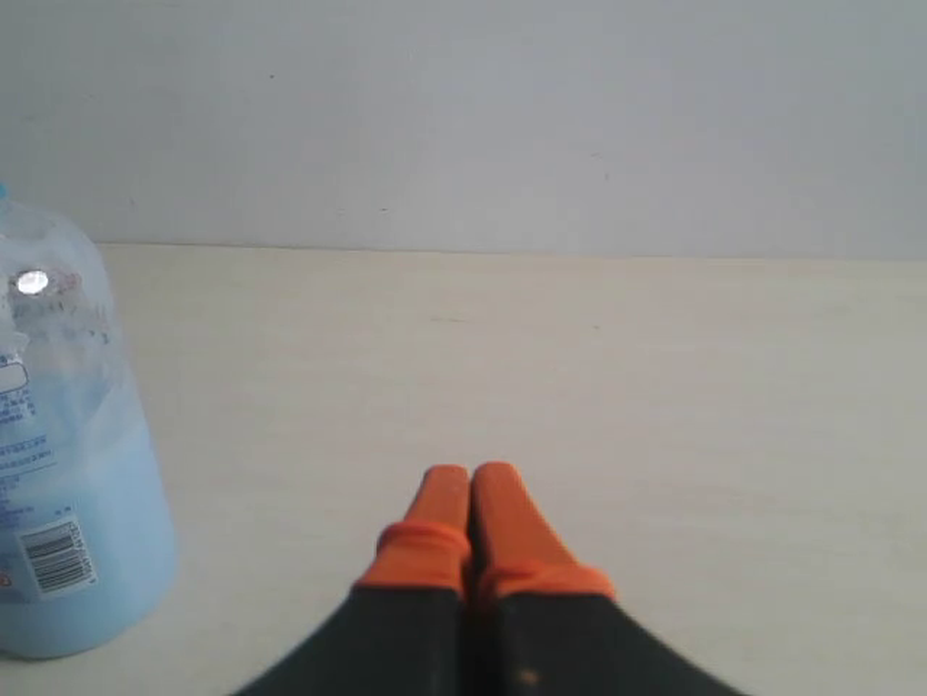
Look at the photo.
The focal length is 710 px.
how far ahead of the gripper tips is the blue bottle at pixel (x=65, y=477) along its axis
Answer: About 140 mm.
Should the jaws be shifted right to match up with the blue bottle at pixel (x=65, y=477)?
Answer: No.
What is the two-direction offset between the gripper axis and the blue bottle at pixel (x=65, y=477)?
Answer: Left: 152 mm, then down: 80 mm.
